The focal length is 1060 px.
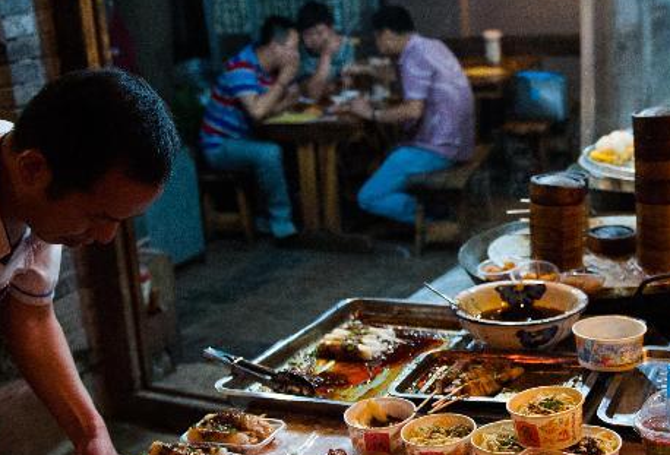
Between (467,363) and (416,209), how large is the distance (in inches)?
243

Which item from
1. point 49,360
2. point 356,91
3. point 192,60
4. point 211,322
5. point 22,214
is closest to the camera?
point 22,214

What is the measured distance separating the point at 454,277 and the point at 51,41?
2544mm

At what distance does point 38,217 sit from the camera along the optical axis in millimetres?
2691

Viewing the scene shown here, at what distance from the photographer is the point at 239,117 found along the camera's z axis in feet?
33.3

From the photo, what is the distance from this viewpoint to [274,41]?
1026 centimetres

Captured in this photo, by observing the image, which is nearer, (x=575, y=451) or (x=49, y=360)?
(x=575, y=451)

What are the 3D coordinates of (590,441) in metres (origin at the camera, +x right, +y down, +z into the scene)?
(0.68, 0.57, 2.80)

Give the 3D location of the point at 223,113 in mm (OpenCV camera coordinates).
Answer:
(-1059, -1082, 10137)

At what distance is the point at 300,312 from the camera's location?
8.32m

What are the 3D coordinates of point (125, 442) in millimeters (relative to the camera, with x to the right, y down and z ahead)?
(-1197, 1229, 6091)

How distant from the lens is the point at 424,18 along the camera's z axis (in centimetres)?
1245

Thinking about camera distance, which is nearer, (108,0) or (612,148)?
(612,148)

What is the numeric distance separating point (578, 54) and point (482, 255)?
7.99 m

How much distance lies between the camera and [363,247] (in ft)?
32.2

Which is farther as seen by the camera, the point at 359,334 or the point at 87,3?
the point at 87,3

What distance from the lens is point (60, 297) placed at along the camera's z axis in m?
5.96

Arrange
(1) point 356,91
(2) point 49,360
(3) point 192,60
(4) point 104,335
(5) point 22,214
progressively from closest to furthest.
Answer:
(5) point 22,214
(2) point 49,360
(4) point 104,335
(1) point 356,91
(3) point 192,60

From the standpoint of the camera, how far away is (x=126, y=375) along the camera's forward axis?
6269 mm

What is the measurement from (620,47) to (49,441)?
3.98 meters

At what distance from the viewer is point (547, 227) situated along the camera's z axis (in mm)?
3880

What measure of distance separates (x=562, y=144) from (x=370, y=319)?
7.78 meters

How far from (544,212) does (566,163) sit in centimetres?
778
